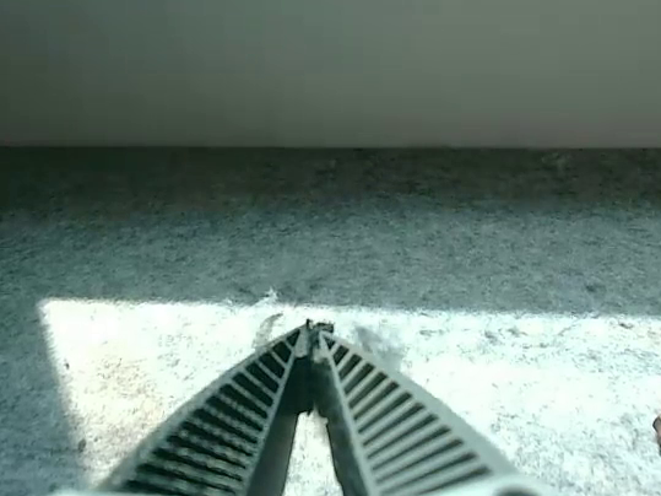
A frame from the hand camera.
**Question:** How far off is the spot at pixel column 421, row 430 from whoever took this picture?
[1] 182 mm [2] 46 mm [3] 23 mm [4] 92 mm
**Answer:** 4

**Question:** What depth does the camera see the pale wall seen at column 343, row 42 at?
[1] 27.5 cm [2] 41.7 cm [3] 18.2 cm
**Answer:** 2

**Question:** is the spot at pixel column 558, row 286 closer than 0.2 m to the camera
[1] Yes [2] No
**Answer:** 2

